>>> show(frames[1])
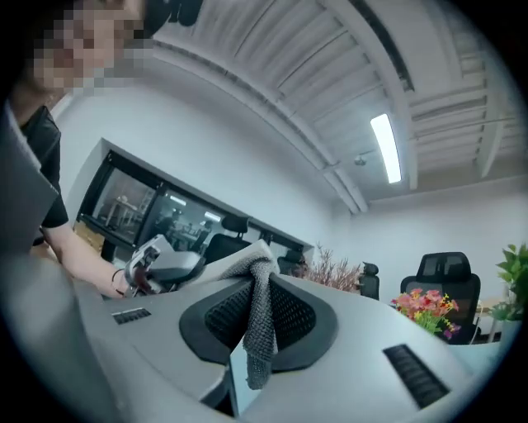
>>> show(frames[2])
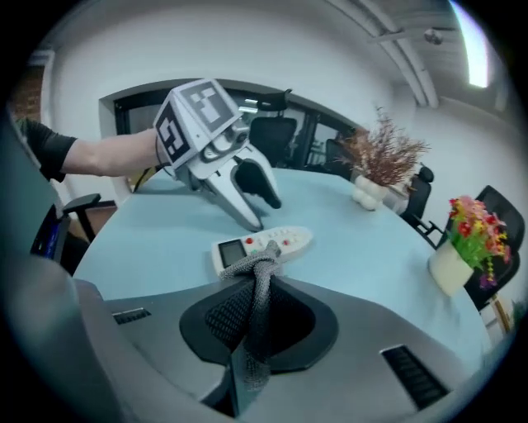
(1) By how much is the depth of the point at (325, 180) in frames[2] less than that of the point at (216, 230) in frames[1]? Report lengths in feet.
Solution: 4.2
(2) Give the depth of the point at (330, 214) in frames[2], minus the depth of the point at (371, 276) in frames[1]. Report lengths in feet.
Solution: -3.8
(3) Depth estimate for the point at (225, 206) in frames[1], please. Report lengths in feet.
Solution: 5.9
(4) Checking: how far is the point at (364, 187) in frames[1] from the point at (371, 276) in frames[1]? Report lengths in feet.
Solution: 7.9
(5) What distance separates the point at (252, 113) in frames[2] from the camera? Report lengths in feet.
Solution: 4.7
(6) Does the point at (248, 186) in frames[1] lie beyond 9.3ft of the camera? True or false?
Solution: False
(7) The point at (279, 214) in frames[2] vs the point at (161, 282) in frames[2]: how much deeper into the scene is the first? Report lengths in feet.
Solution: 0.5
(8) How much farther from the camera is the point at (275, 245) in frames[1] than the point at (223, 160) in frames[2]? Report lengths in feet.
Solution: 7.6
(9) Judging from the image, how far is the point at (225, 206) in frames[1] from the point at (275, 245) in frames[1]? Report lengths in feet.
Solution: 4.4
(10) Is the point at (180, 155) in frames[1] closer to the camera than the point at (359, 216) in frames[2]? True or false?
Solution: False
